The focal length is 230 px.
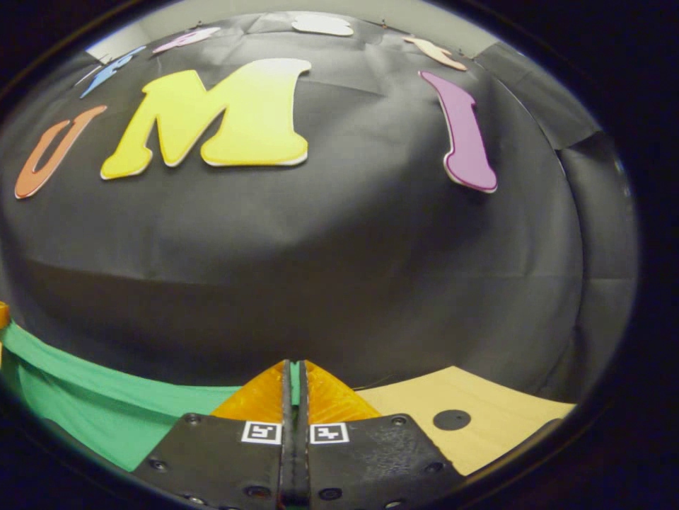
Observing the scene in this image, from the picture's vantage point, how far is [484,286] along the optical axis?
352 millimetres

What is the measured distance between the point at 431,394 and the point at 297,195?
1.273 ft

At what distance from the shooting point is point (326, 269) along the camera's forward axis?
281 millimetres

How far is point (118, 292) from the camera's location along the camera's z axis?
7.37 inches

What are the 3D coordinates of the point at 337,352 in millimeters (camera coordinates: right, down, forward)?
(2, 158, 298)

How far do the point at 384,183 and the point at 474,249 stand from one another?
206 mm

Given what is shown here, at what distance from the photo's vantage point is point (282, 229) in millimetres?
260

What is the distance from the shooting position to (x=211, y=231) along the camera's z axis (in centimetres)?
23.7

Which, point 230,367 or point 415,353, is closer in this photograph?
point 230,367

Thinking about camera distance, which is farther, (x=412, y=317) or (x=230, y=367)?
(x=412, y=317)

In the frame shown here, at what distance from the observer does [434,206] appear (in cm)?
31.5

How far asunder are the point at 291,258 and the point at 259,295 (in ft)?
0.212

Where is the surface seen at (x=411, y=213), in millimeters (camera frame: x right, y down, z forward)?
(104, -66, 306)

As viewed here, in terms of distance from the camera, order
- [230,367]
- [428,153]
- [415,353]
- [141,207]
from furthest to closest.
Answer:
[415,353], [428,153], [230,367], [141,207]

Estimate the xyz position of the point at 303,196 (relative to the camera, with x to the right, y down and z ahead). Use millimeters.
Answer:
(-43, -82, 267)

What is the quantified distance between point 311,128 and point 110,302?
40.5 centimetres

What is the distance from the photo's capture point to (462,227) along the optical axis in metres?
0.332

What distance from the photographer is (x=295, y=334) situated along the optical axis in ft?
0.912

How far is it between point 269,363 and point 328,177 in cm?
29.7

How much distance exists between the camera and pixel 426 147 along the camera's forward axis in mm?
304

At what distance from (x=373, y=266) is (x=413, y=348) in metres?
0.180

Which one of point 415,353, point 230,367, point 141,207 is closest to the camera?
point 141,207
